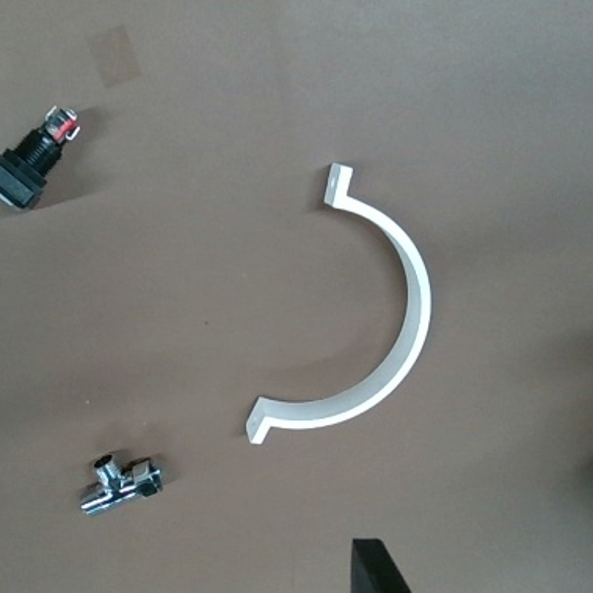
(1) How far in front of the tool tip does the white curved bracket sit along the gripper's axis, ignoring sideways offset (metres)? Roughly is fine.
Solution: 0.24 metres
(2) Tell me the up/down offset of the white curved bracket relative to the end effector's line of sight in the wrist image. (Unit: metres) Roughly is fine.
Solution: up 0.05 metres
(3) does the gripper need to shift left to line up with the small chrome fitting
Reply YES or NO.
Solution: YES
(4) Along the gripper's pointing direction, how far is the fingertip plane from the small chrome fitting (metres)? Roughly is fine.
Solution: 0.26 metres
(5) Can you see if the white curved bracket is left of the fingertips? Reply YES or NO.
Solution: NO
